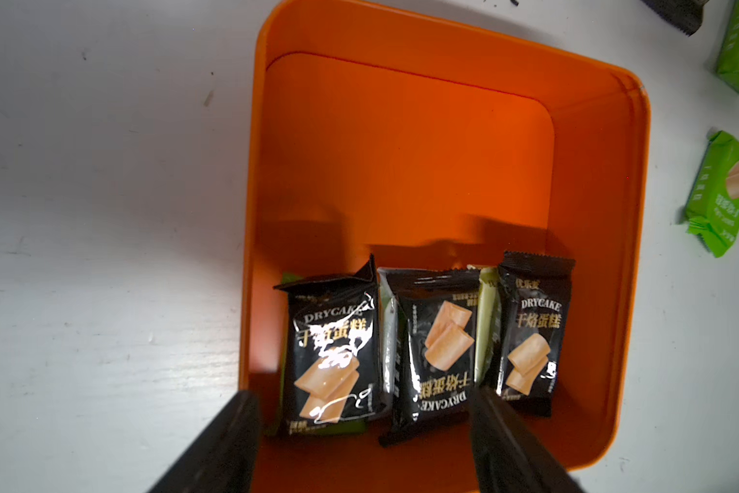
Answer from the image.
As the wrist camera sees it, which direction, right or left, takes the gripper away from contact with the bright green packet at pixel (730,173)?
left
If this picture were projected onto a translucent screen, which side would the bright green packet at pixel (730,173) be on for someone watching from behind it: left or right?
left
